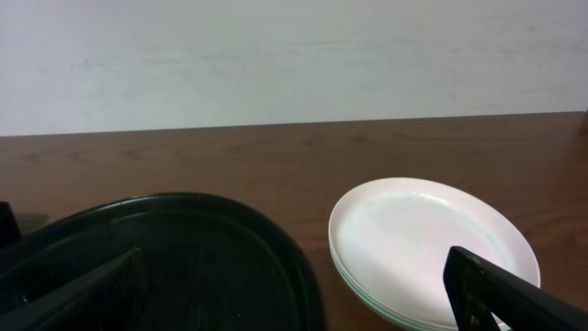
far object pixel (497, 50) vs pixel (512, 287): Pixel (497, 50).
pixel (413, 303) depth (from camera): 25.8 cm.
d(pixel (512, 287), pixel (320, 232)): 28.1 cm.
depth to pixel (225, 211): 37.0 cm.
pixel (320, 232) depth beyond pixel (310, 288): 8.1 cm.
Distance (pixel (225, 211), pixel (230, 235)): 3.8 cm.
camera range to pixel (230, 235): 34.3 cm.
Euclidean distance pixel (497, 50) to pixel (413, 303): 49.5 cm.
